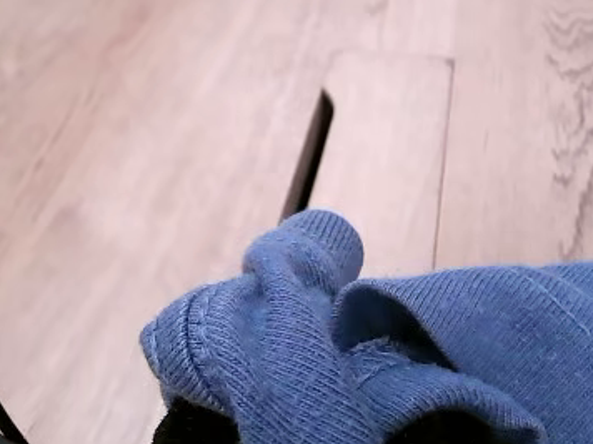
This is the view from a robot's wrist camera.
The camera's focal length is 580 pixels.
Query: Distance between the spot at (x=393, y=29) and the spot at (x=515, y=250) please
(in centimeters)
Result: 20.0 centimeters
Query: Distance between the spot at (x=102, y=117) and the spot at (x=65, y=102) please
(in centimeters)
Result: 3.4 centimeters
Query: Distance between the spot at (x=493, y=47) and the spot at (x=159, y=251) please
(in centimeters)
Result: 25.2 centimeters
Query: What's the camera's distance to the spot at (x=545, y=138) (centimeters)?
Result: 31.6 centimeters
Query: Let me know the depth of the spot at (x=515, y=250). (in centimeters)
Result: 27.4 centimeters
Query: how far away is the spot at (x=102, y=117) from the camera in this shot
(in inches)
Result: 14.9 inches
